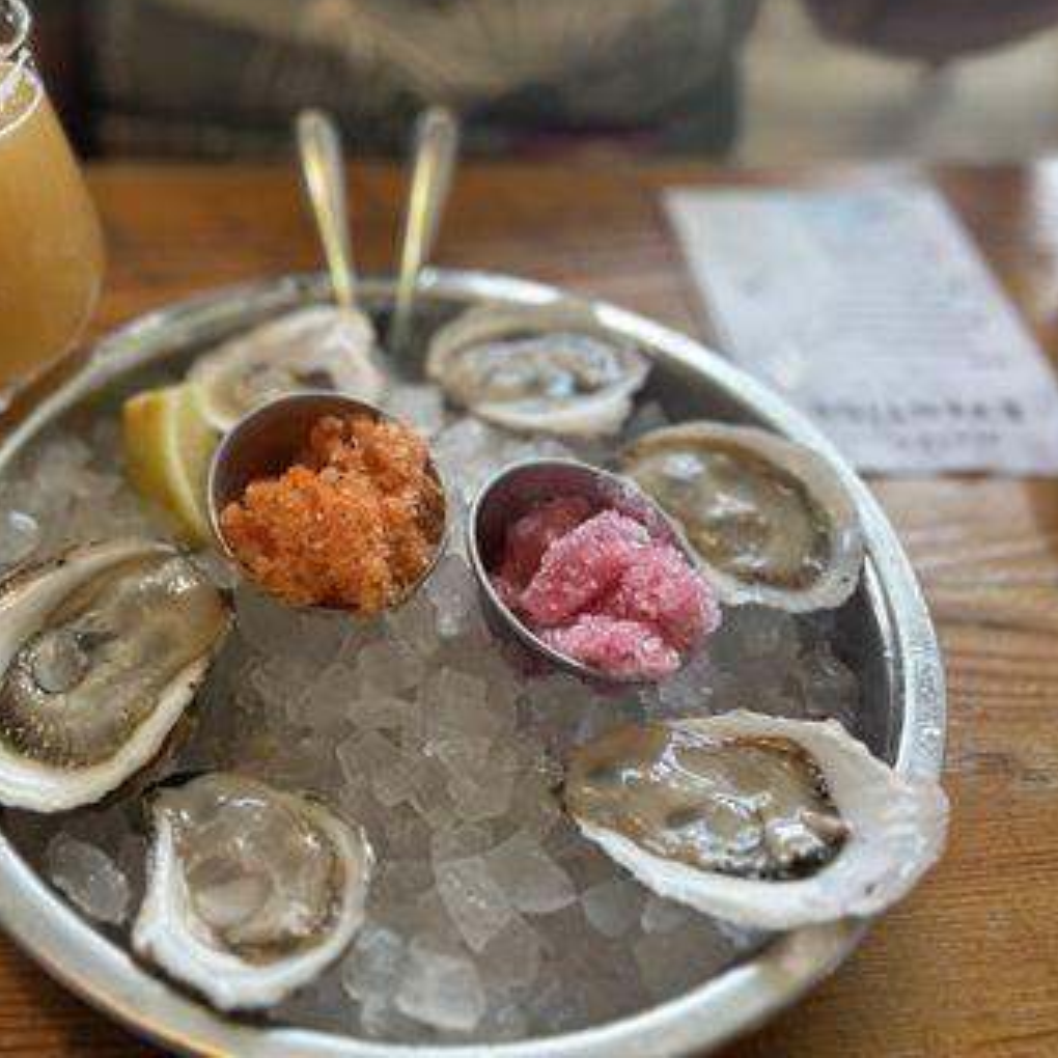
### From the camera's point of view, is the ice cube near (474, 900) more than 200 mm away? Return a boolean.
true

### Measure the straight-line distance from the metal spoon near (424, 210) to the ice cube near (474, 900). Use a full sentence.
The ice cube near (474, 900) lies at a distance from the metal spoon near (424, 210) of about 242 mm.

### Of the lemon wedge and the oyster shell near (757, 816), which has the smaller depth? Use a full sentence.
Of the lemon wedge and the oyster shell near (757, 816), the one in front from the camera's view is the oyster shell.

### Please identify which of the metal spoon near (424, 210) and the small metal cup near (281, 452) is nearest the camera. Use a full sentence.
Of the metal spoon near (424, 210) and the small metal cup near (281, 452), the one in front from the camera's view is the small metal cup.

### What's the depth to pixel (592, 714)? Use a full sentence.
Looking through the camera, pixel (592, 714) is about 446 mm away.

